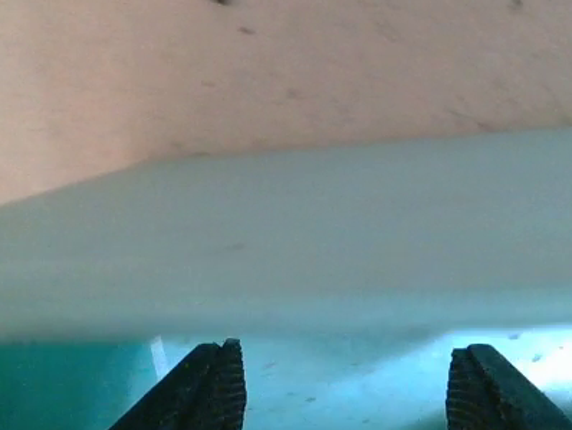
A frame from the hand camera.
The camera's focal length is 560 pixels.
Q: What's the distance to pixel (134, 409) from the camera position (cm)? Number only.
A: 7
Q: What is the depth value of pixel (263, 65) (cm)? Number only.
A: 10
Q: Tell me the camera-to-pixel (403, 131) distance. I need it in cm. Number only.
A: 10
